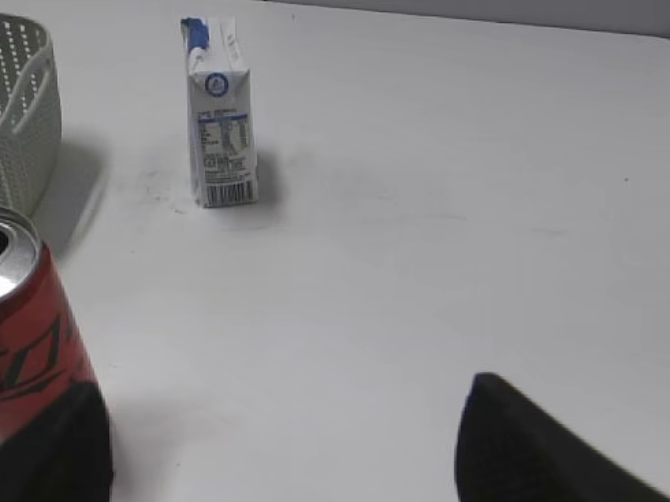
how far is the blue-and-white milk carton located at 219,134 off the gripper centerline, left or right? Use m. 0.04 m to the left.
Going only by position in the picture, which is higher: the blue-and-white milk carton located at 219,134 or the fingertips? The blue-and-white milk carton located at 219,134.
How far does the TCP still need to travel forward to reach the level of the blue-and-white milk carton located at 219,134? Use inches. About 13 in.
